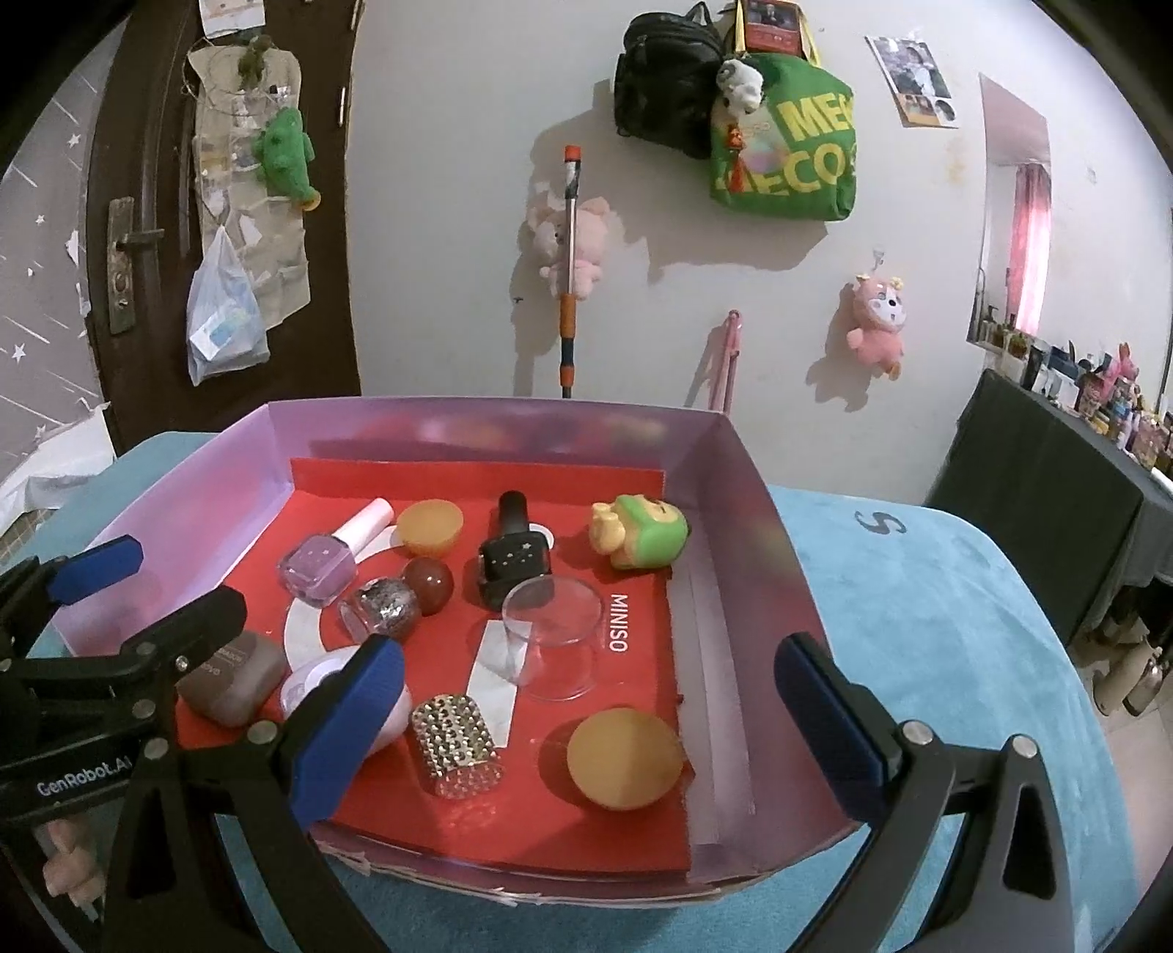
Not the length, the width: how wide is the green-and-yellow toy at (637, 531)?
~0.048 m
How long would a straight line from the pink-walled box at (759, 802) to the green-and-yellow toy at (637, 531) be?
~0.129 m
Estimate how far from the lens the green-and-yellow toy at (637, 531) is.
~0.207 m
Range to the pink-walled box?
~0.123 m
